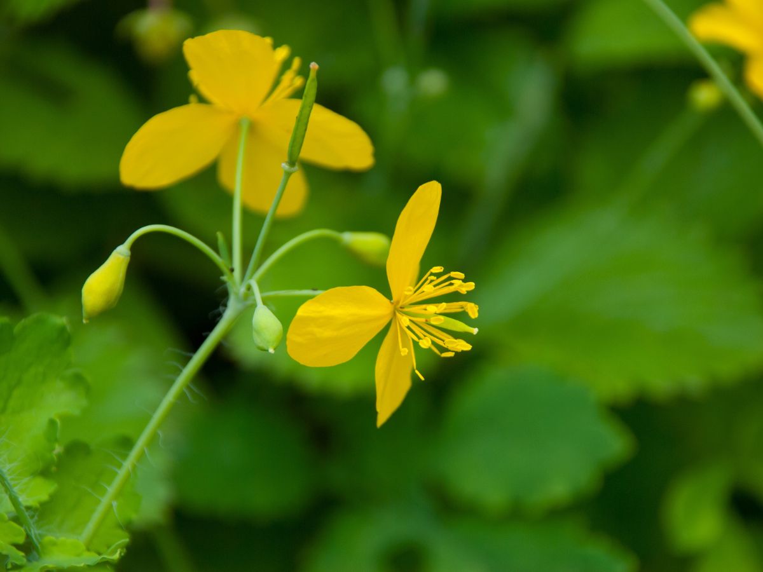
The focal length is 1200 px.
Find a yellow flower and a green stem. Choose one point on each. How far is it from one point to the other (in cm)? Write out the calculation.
Yellow flower: pixel (217, 126), depth: about 12.3 cm
Green stem: pixel (160, 416), depth: about 10.4 cm
Difference in the image plane: about 2.8 cm
Depth difference = 12.3 - 10.4 = 1.9 cm
Distance = sqrt(difference in the image plane^2 + depth difference^2) = sqrt(2.8^2 + 1.9^2) = 3.4 cm
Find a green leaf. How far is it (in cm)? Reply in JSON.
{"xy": [525, 441], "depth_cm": 20.2}
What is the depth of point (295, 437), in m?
0.21
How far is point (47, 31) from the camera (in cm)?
22.4
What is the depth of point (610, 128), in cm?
25.4
